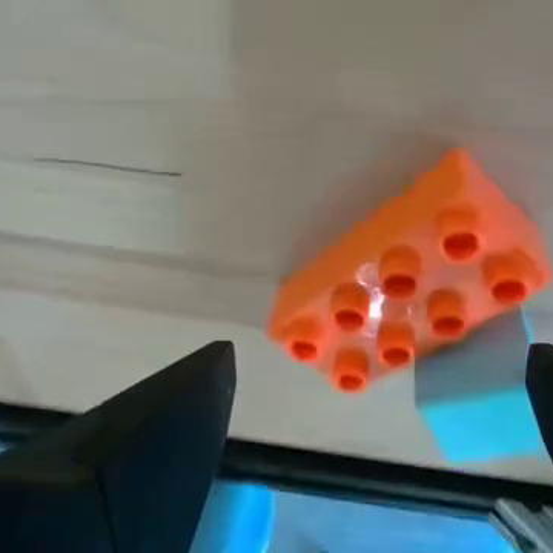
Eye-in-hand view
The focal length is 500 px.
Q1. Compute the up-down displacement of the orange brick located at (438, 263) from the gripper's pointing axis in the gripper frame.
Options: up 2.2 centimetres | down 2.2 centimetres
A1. up 2.2 centimetres

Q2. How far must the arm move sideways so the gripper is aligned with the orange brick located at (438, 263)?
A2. Right 0.9 centimetres

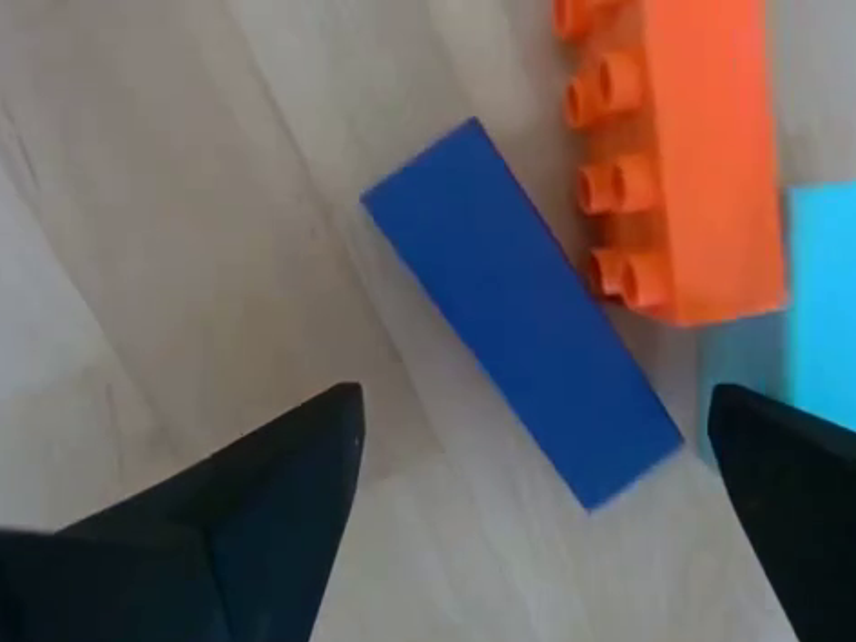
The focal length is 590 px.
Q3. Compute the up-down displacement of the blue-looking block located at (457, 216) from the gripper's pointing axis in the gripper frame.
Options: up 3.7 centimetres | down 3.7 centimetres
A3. up 3.7 centimetres

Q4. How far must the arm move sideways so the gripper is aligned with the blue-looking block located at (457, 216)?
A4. Left 1.3 centimetres

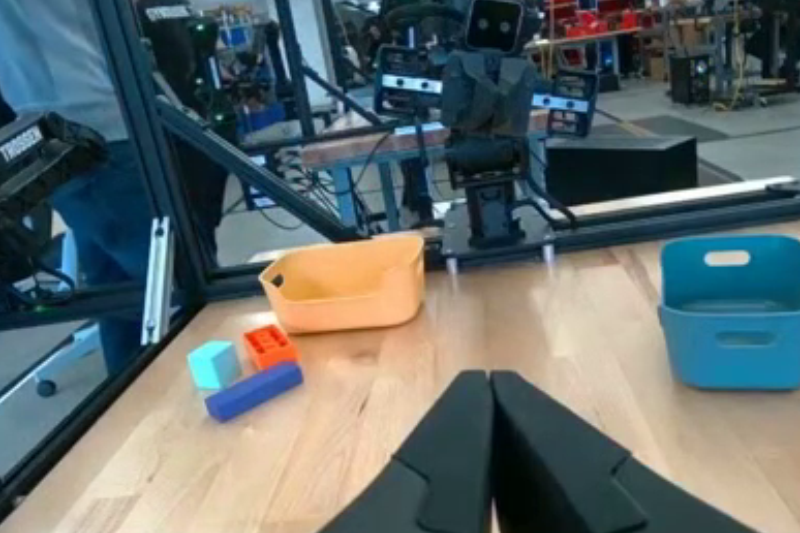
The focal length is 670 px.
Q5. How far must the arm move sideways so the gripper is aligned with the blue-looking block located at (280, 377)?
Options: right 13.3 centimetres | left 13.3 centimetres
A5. left 13.3 centimetres

